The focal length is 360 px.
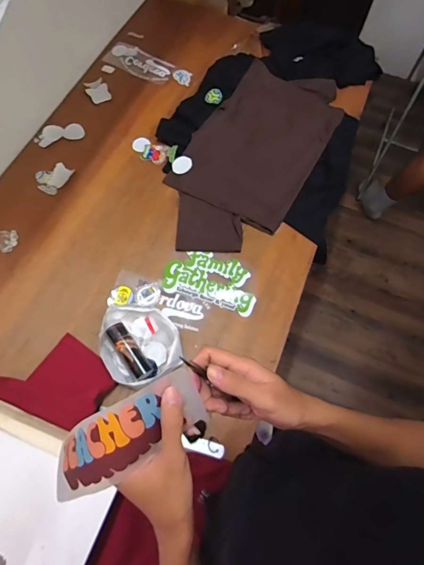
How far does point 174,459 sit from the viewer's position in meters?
0.316

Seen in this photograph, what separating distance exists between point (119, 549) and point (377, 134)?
2242 millimetres

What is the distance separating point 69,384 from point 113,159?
0.664 m

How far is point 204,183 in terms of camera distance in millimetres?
1029

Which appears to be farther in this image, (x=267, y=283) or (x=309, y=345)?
(x=309, y=345)

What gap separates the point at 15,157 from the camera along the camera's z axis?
42.18 inches

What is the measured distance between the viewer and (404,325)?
176.6 cm

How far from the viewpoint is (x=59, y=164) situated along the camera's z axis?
3.464 feet

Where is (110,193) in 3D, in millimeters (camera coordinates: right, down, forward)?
(-292, -254, 1038)

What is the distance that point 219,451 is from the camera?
76.3 centimetres

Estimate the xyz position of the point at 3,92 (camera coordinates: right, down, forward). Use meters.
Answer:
(-0.554, -0.504, 0.962)

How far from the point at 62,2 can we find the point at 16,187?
0.593 metres

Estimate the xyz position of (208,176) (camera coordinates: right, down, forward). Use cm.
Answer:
(-1.0, -30.2, 103.2)

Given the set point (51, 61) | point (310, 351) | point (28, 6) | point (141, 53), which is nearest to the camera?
point (28, 6)

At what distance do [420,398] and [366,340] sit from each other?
0.333m

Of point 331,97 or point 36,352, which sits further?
point 331,97

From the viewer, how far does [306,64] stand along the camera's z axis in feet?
4.071

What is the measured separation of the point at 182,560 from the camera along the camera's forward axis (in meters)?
0.320

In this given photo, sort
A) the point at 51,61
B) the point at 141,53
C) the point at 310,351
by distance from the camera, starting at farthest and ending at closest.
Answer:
the point at 310,351 → the point at 141,53 → the point at 51,61

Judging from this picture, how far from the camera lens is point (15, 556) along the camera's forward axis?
54.8 centimetres

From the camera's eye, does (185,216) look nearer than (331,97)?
Yes

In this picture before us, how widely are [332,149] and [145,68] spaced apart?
0.693 m

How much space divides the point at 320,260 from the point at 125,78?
0.878 m
